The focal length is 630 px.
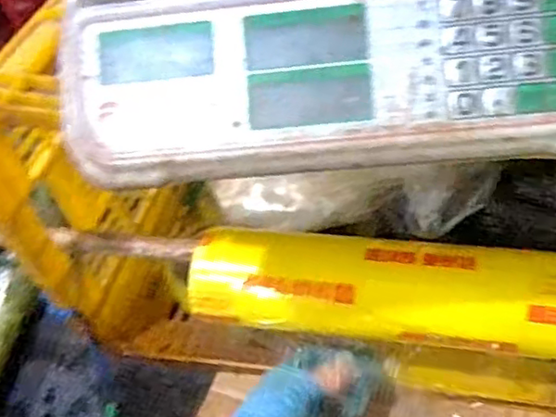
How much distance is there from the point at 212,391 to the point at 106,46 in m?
0.42

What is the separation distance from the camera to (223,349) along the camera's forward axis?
0.66 m

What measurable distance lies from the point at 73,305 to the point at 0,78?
0.857 feet

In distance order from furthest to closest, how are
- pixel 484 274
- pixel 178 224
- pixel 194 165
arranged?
pixel 178 224, pixel 484 274, pixel 194 165

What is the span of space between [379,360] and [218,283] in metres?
0.16

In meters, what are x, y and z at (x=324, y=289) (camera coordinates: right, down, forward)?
(0.040, 0.066, 0.524)

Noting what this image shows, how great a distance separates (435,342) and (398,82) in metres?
0.28

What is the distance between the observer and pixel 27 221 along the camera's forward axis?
1.731ft

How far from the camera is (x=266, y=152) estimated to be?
1.089 feet

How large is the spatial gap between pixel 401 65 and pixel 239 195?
1.246 ft

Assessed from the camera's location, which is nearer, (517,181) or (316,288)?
(316,288)

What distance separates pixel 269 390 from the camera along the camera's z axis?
0.52 metres

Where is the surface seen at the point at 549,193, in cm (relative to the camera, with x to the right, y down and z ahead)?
(27.5, -1.5, 61.7)

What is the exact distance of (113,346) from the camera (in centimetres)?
66.4

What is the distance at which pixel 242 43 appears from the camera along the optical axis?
1.059 feet

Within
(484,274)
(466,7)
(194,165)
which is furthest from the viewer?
(484,274)

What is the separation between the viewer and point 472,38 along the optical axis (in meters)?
0.30

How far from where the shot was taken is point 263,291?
54.4 centimetres

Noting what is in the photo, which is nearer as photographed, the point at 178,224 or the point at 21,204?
the point at 21,204

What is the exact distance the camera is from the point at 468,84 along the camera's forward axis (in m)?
0.31

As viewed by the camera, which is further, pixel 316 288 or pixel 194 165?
pixel 316 288

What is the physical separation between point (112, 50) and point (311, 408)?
13.08 inches

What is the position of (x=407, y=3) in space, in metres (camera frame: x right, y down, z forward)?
(0.066, -0.104, 0.306)
